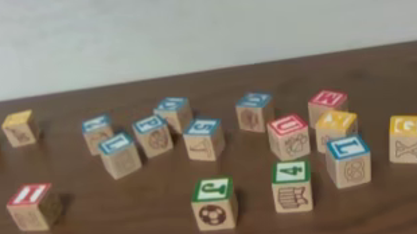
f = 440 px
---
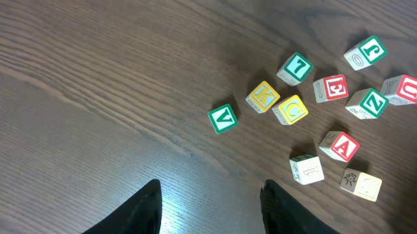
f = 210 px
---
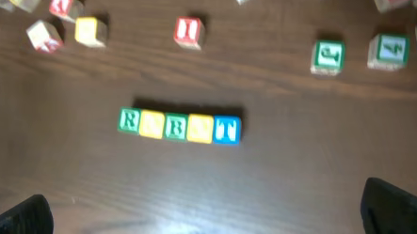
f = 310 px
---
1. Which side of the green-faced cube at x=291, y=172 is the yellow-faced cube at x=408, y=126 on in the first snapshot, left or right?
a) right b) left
a
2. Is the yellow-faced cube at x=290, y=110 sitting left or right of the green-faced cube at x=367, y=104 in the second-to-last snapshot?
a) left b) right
a
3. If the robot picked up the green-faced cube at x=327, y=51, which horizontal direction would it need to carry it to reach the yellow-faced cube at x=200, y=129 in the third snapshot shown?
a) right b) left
b
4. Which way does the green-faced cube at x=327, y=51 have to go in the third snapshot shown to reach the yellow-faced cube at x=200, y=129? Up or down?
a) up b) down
b
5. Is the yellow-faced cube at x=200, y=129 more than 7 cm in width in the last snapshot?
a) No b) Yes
a
